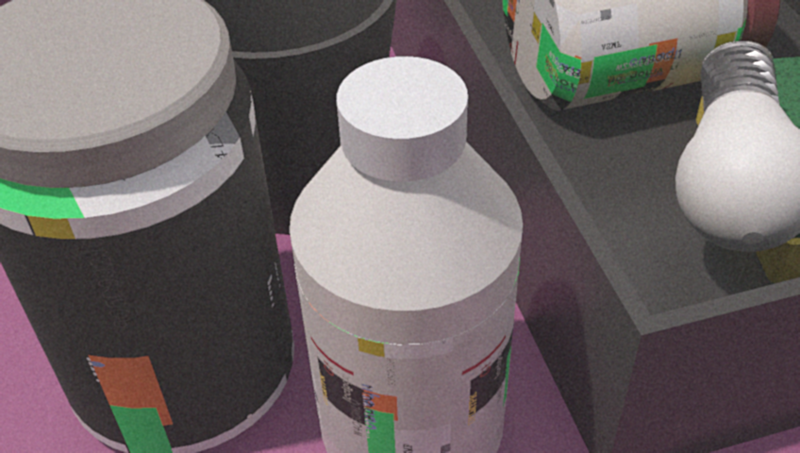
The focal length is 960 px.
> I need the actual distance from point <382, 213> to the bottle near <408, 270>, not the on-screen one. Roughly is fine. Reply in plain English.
approx 15 mm
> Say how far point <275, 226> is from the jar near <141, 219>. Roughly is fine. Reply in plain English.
Around 143 mm.
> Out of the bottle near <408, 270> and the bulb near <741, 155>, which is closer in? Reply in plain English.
The bottle is closer.
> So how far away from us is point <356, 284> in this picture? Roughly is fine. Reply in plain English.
Maybe 229 mm.
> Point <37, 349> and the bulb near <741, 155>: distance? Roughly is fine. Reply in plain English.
I get 248 mm.
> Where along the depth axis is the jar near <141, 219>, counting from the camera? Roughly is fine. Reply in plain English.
About 229 mm.
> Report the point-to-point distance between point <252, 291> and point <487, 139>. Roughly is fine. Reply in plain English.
My estimate is 109 mm.
